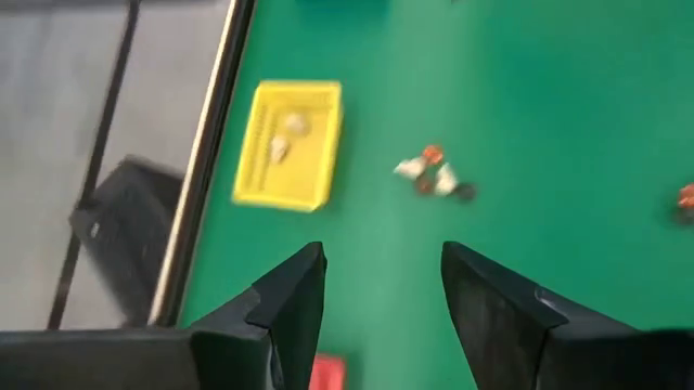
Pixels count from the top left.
depth of the surface at (503, 115)
Use inches.
16.7
depth of the surface at (553, 143)
Use inches.
15.9
depth of the surface at (557, 184)
Use inches.
15.6
